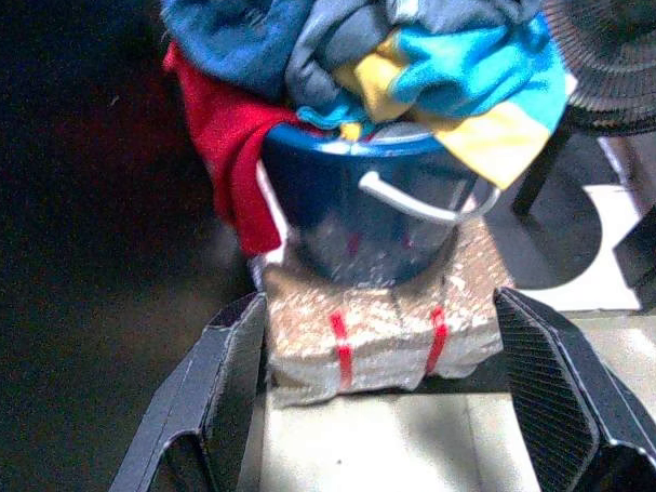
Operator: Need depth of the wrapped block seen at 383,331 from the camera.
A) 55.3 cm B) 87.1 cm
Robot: A) 55.3 cm
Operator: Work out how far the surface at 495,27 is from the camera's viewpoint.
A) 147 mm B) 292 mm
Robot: B) 292 mm
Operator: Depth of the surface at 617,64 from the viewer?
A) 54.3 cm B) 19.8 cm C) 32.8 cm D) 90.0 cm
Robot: A) 54.3 cm
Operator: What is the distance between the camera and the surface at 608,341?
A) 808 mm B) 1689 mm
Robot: A) 808 mm
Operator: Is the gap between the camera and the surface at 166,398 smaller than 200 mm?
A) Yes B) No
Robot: A) Yes
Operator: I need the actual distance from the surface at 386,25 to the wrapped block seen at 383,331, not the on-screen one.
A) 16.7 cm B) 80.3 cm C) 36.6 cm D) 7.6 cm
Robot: C) 36.6 cm
